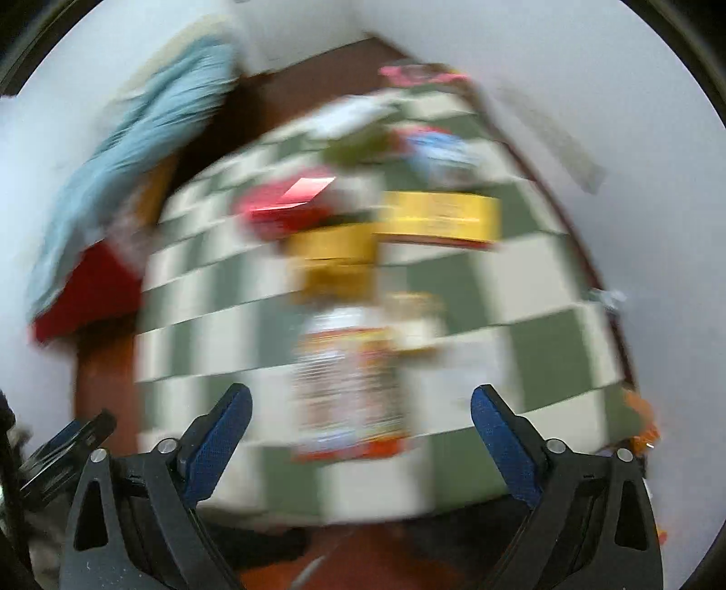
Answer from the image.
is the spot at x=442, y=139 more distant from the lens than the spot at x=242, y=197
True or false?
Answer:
False
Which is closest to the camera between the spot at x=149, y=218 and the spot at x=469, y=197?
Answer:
The spot at x=469, y=197
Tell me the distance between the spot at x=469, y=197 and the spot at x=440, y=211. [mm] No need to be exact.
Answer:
35 mm
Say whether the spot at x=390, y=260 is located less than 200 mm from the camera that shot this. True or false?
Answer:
False
